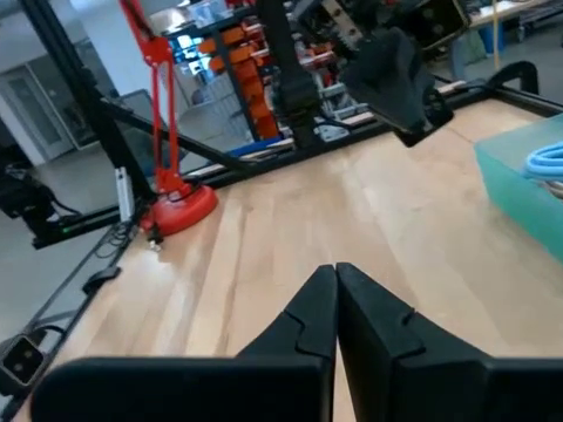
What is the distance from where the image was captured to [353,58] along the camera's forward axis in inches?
12.14

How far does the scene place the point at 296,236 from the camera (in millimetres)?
518

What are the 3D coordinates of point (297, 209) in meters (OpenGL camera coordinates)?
(0.025, 0.003, -0.589)

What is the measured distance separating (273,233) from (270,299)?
14.6cm

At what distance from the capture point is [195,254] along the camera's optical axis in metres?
0.575

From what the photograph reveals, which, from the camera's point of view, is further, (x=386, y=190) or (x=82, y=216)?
(x=82, y=216)

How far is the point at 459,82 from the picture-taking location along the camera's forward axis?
80.1cm

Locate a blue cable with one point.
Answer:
(554,157)

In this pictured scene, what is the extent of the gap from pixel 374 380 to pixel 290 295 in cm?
35.0

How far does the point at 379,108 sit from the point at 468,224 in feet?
0.650

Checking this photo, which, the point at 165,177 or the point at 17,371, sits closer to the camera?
the point at 17,371

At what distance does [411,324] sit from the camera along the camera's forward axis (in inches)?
2.64

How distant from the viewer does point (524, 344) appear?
0.265 meters

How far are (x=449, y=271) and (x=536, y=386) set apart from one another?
1.163 ft

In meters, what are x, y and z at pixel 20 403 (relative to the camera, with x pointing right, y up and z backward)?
(-0.280, -0.207, -0.411)

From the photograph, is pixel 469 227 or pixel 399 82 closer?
pixel 399 82

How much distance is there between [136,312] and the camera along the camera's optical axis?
49.2 centimetres

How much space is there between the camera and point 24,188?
776 mm
